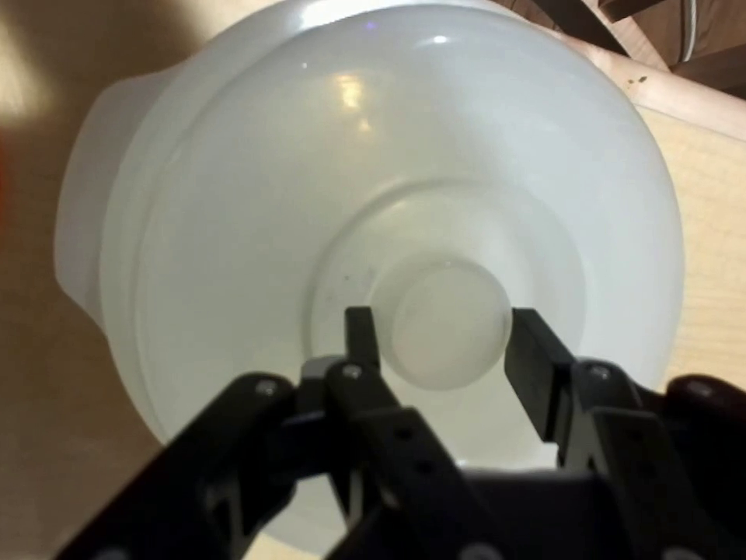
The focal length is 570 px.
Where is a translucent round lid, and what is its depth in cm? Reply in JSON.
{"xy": [415, 173], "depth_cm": 16.9}
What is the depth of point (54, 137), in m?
0.266
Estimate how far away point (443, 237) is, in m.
0.173
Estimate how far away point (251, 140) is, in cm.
16.2
